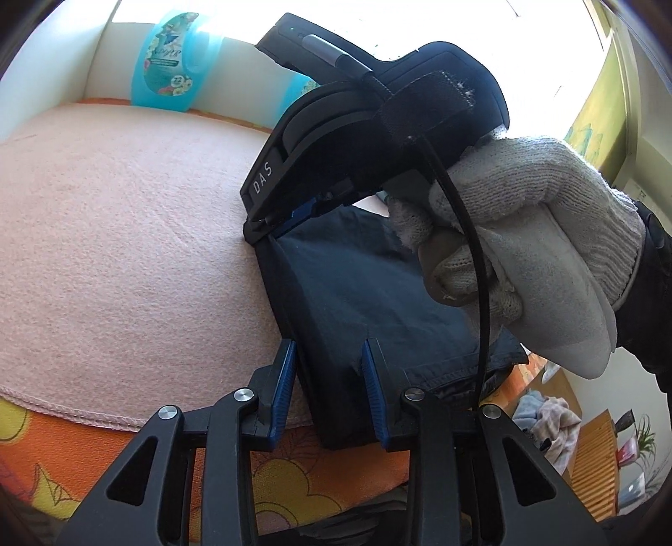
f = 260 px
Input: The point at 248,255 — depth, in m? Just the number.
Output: 0.183
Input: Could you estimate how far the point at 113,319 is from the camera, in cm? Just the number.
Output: 9.6
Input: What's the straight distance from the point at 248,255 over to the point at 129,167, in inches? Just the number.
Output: 6.5
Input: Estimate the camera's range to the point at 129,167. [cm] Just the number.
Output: 17.9
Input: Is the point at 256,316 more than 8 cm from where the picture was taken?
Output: Yes.
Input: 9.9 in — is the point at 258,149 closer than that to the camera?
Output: No.
